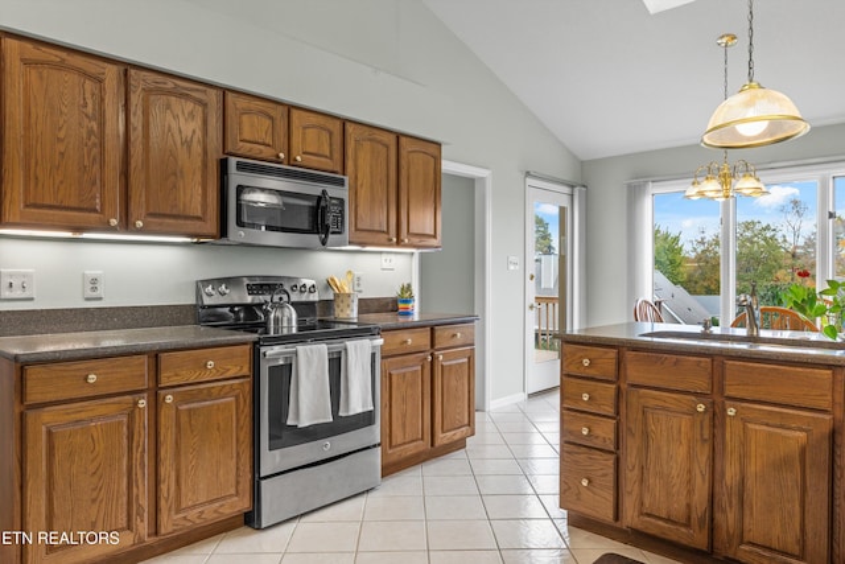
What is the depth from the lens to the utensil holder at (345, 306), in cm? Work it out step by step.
Edge pixels: (345, 292), (345, 319)
True size parallel to the image plane: about 17.1 cm
Size in pixels = 319 - 292 = 27 px
Focal length: about 550 px
Depth = focal length * true size / size in pixels = 550 * 17.1 / 27 = 348.3 cm
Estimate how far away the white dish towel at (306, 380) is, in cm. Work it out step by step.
Edge pixels: (303, 345), (308, 426)
True size parallel to the image plane: about 39.8 cm
Size in pixels = sqrt((308 - 303)^2 + (426 - 345)^2) = 81 px
Depth = focal length * true size / size in pixels = 550 * 39.8 / 81 = 270.2 cm
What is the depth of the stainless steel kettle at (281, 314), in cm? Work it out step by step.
Edge pixels: (282, 287), (281, 334)
True size parallel to the image plane: about 25.3 cm
Size in pixels = sqrt((282 - 281)^2 + (334 - 287)^2) = 47 px
Depth = focal length * true size / size in pixels = 550 * 25.3 / 47 = 296.1 cm
